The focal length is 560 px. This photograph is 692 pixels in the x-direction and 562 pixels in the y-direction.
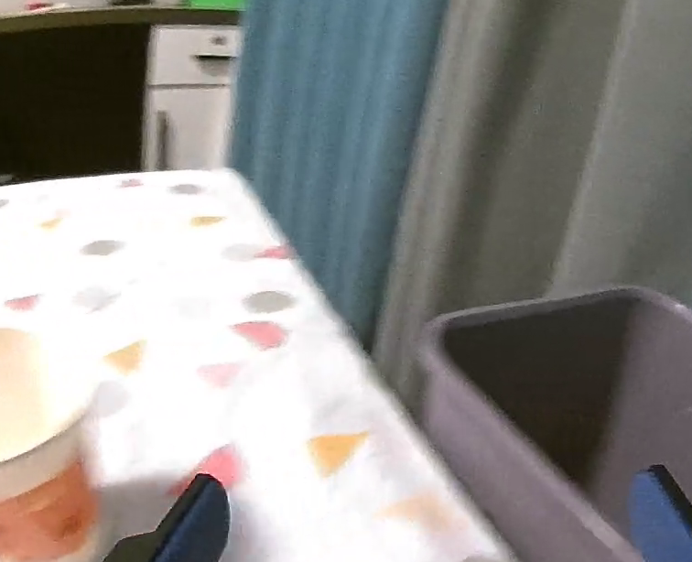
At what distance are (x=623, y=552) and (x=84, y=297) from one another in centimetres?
33.3

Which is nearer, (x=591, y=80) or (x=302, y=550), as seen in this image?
(x=302, y=550)

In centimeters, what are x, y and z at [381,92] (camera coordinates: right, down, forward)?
(3.0, -18.6, 53.0)

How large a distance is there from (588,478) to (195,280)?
0.351 m

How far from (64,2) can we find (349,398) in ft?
5.779

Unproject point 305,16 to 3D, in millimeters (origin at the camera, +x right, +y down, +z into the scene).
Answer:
(-75, -410, 801)

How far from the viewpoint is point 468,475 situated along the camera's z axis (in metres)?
0.237

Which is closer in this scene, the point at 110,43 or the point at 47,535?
the point at 47,535

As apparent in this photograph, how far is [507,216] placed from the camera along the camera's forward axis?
17.33 inches

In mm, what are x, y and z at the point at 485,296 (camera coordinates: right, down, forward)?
(120, 12, 471)

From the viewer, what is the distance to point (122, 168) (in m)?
1.318

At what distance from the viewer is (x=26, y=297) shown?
33.0 centimetres

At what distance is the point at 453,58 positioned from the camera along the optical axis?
1.399ft

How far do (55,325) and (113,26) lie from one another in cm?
111.4

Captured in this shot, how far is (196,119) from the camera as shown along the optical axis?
50.20 inches

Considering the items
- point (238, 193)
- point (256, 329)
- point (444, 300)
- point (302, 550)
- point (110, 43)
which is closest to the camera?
point (302, 550)

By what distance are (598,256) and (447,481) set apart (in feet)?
0.744

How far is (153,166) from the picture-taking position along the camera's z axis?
1296mm

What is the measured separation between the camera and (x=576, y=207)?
38.6cm

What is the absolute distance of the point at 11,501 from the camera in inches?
5.19

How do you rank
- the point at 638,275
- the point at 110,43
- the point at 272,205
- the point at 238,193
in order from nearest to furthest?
the point at 638,275 < the point at 238,193 < the point at 272,205 < the point at 110,43

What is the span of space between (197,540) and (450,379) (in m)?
0.162
